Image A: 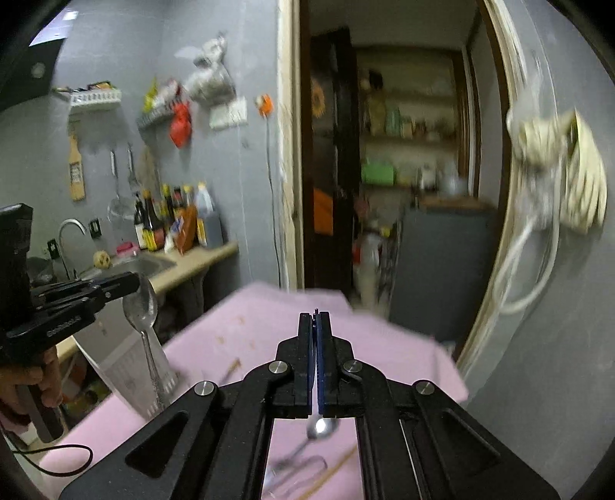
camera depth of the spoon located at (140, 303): 18.8 cm
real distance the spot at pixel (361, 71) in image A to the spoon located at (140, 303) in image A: 212.8 cm
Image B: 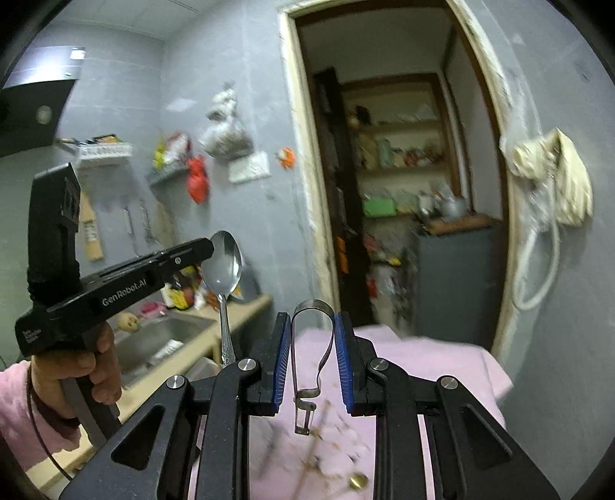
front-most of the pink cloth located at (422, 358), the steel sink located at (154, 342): The pink cloth
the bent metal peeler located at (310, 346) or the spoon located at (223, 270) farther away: The bent metal peeler
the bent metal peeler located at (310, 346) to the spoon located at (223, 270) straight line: 40.8 cm
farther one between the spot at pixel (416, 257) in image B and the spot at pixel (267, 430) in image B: The spot at pixel (416, 257) in image B
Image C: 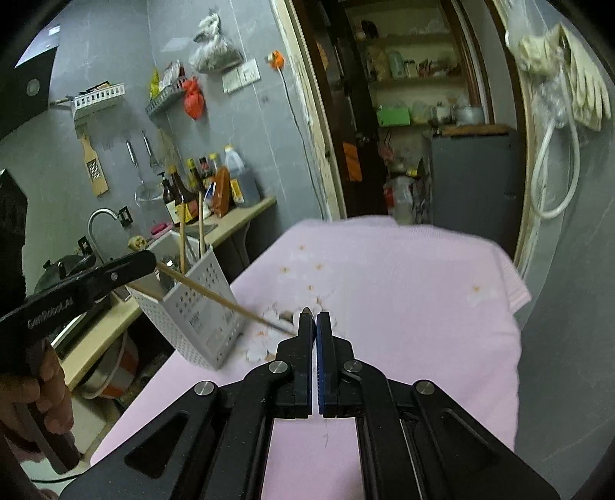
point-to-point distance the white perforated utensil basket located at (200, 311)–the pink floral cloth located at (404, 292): 28.5 cm
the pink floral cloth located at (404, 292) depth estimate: 33.2 cm
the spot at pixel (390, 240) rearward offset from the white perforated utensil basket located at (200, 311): 16.1 cm
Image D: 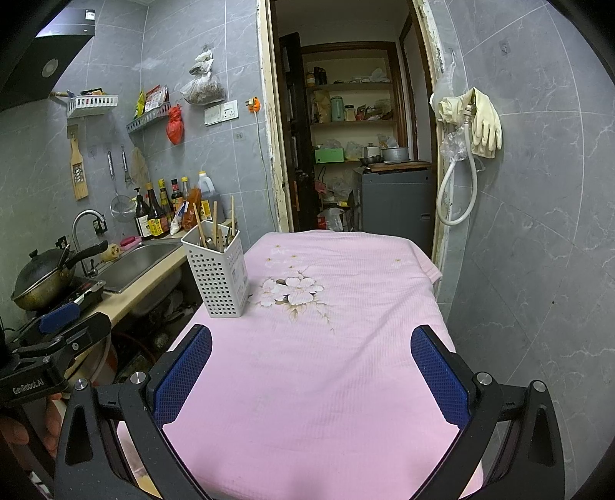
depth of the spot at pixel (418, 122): 149.8 cm
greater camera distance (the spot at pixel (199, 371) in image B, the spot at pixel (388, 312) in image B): The spot at pixel (388, 312) in image B
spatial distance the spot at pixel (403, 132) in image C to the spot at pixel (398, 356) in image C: 190.8 cm
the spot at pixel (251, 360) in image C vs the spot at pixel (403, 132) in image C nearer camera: The spot at pixel (251, 360) in image C
